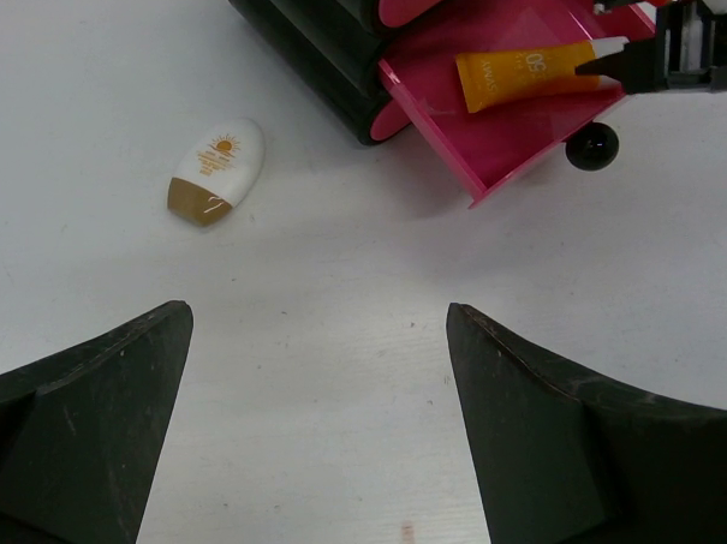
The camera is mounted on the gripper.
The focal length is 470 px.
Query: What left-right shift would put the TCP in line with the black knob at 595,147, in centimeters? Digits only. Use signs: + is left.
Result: -16.7
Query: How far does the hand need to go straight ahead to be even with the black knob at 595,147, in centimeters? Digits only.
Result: 15.9
